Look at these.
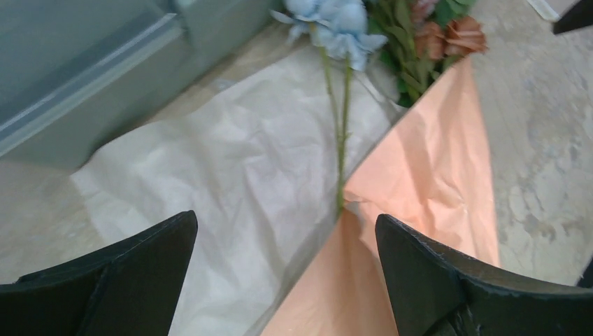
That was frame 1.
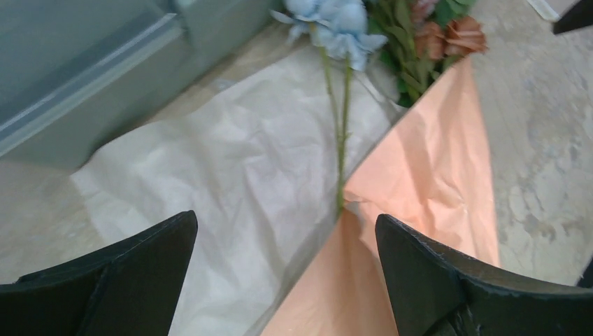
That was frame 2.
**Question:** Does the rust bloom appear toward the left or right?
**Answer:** right

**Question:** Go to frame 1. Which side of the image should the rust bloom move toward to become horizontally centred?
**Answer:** left

